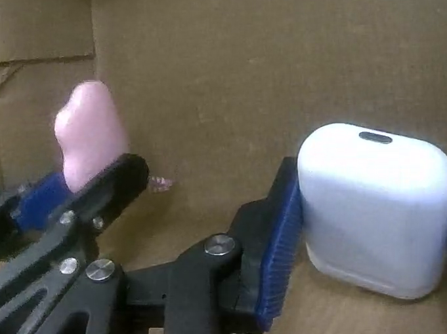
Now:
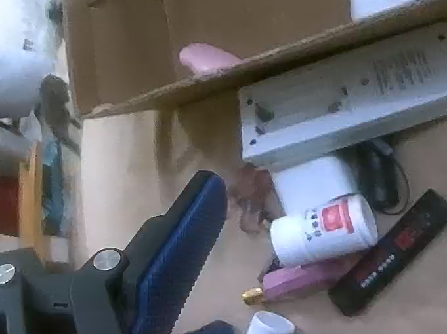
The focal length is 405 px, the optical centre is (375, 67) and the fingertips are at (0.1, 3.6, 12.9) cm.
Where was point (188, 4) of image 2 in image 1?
[123, 74]
